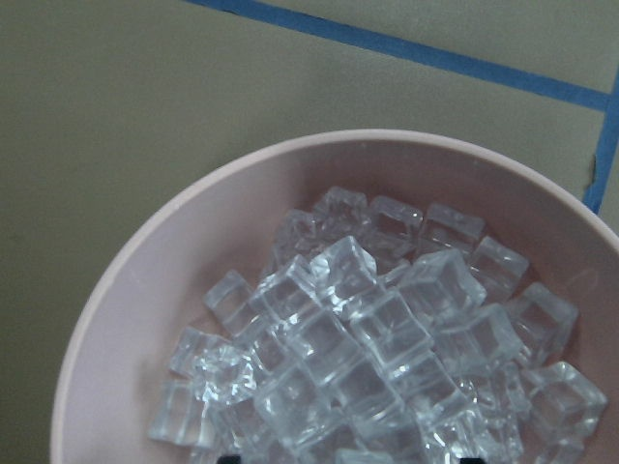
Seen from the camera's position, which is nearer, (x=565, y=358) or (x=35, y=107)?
(x=565, y=358)

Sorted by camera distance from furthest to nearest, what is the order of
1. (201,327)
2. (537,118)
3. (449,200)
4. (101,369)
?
(537,118)
(201,327)
(449,200)
(101,369)

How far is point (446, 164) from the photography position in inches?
5.91

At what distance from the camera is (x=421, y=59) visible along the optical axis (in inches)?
9.35

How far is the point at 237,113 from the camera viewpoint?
0.240 metres

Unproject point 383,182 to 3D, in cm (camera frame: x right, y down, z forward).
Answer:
(2.9, -1.9, 17.6)

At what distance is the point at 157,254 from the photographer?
0.154 metres

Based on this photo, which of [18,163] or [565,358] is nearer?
[565,358]

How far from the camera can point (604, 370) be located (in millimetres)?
166

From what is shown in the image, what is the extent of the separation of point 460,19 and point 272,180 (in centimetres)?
15.6

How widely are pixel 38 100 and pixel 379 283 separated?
211 mm

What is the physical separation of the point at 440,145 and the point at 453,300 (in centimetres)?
6.7

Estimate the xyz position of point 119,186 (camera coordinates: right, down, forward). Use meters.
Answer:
(-0.103, -0.024, 0.242)

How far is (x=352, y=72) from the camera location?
238mm

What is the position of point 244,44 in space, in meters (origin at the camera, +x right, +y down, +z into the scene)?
(-0.036, -0.100, 0.241)

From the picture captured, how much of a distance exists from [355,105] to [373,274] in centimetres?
10.0

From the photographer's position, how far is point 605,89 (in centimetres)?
23.4

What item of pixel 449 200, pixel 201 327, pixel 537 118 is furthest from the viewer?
pixel 537 118

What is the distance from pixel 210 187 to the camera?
0.465ft

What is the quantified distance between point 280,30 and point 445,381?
0.631 ft

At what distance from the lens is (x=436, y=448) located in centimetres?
17.4

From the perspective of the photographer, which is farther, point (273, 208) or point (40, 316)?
point (40, 316)
